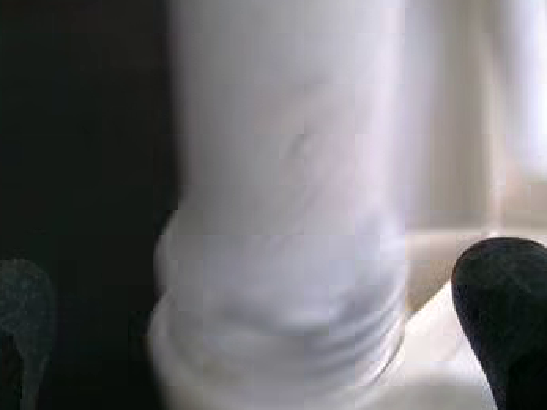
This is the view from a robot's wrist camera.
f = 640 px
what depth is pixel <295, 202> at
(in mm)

112 mm

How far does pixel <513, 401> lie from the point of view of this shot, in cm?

8.8 cm

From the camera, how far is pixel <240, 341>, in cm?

12.1 cm

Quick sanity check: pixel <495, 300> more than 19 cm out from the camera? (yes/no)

no

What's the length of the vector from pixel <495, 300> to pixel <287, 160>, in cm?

3.9 cm

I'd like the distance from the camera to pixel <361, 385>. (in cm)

12.9 cm

